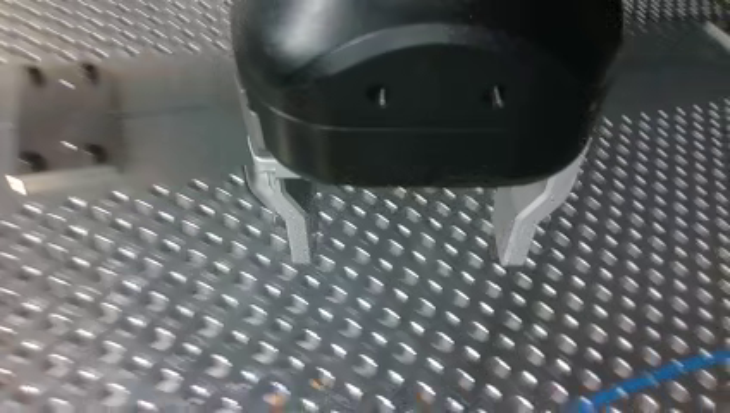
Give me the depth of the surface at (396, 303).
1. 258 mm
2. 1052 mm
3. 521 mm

1. 258 mm

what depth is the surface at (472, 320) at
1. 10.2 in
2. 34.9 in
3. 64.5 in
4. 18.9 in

1. 10.2 in

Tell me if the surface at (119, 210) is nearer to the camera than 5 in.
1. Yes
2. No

2. No

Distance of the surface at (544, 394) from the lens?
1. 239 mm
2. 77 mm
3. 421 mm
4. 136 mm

1. 239 mm

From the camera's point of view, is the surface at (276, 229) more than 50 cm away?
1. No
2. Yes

1. No

